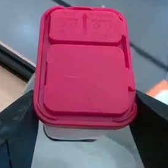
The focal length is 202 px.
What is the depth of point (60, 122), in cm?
8.4
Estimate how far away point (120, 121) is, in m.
0.09
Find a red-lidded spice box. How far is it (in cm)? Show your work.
Location: (84, 65)
Endpoints: (36, 66), (132, 69)
Size in the image = sqrt((132 - 36)^2 + (69 - 66)^2) = 96 px
True size: about 4.4 cm
Depth = focal length * true size / size in the image = 202 * 4.4 / 96 = 9.3 cm
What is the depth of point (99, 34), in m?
0.10
